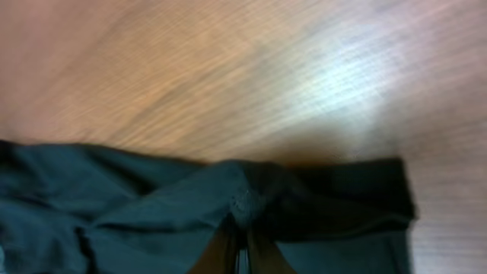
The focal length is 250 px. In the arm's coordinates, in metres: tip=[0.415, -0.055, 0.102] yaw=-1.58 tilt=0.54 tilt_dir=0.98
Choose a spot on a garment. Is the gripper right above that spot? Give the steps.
Garment: pixel (114, 211)
Going straight down, the gripper lands at: (305, 162)
Gap right in the picture ≈ -0.221 m
Gap up in the picture ≈ -0.085 m
Picture right, in the arm's axes = (cos(yaw), sin(yaw)) = (cos(-1.58), sin(-1.58)) = (-0.009, -1.000)
Picture up, in the arm's axes = (-sin(yaw), cos(yaw)) = (1.000, -0.009)
Move = gap right × picture right + gap up × picture up = -0.221 × (-0.009, -1.000) + (-0.085) × (1.000, -0.009) = (-0.083, 0.222) m
Target = tip + move = (0.415, -0.055) + (-0.083, 0.222) = (0.332, 0.167) m
Length of the move = √((-0.083)² + 0.222²) = 0.237 m
Lined up (within 0.02 m)? 0.237 ≥ 0.02, so no
